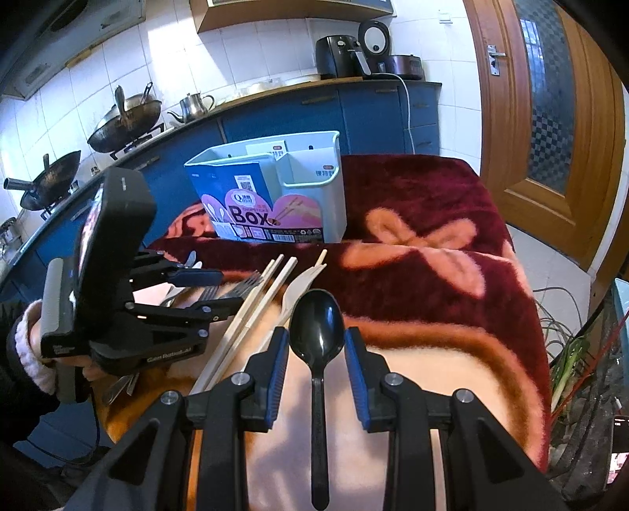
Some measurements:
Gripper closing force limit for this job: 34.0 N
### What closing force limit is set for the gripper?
The gripper's closing force limit is 34.0 N.

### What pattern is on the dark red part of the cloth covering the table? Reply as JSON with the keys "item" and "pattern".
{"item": "table cloth", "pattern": "orange floral shapes"}

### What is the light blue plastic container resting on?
The blanket-covered table

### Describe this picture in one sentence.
In a kitchen with blue cabinets, a person holds a black gripper device over a table covered with a fuzzy blanket, where a black spoon, chopsticks, forks and a light blue plastic container are laid out.

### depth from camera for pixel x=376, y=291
It's roughly 7.7 in from the lens.

